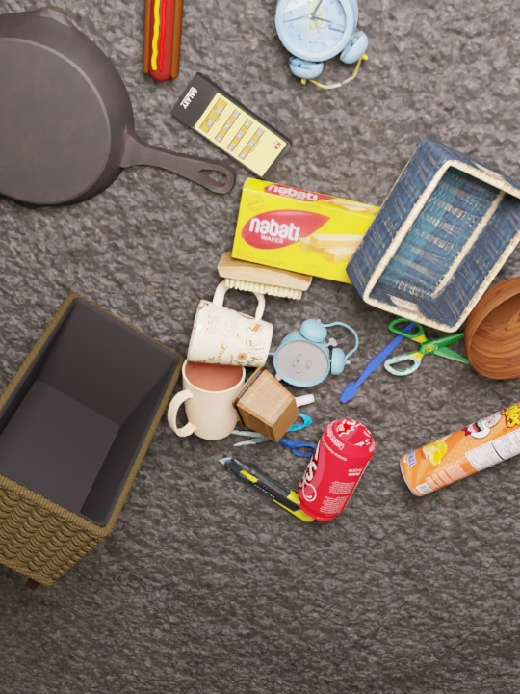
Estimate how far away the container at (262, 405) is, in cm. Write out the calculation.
Edge pixels: (243, 386), (290, 426)
Real size across the line of sight ≈ 8.1 cm
Size in pixels = √((290 - 243)² + (426 - 386)²) = 62 px
Focal length ≈ 880 px
Distance from the camera = focal length · real size / size in pixels = 880 · 8.1 / 62 = 115.0 cm
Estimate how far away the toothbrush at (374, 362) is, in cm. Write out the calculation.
Edge pixels: (413, 322), (340, 403)
Real size across the line of sight ≈ 14.4 cm
Size in pixels = √((413 - 340)² + (403 - 322)²) = 109 px
Distance from the camera = focal length · real size / size in pixels = 880 · 14.4 / 109 = 116.3 cm
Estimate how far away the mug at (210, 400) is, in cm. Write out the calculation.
Edge pixels: (207, 363), (207, 440)
Real size across the line of sight ≈ 10.3 cm
Size in pixels = 440 - 363 = 77 px
Distance from the camera = focal length · real size / size in pixels = 880 · 10.3 / 77 = 117.7 cm
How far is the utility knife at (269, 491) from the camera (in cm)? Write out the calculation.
Edge pixels: (221, 458), (315, 519)
Real size across the line of sight ≈ 16.5 cm
Size in pixels = √((315 - 221)² + (519 - 458)²) = 112 px
Distance from the camera = focal length · real size / size in pixels = 880 · 16.5 / 112 = 129.6 cm
